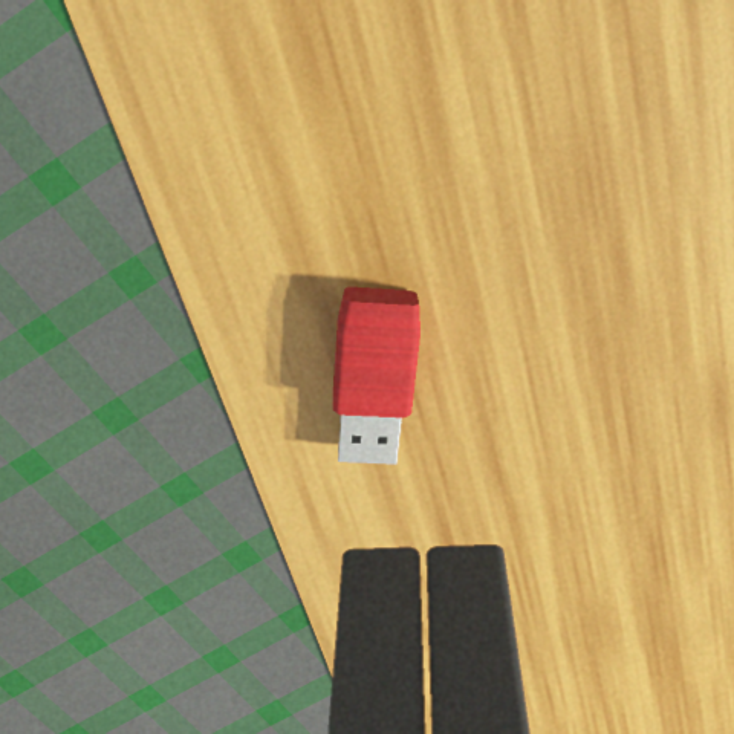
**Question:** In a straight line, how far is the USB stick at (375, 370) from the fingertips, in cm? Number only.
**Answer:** 6.3

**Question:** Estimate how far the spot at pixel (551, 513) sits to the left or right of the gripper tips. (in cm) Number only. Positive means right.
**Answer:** +3.0

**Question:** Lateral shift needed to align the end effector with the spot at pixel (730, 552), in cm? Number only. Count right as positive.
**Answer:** +7.3

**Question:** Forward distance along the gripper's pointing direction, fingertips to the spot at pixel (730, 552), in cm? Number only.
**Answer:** 7.3

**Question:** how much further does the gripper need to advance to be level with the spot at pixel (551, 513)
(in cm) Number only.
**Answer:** 7.1

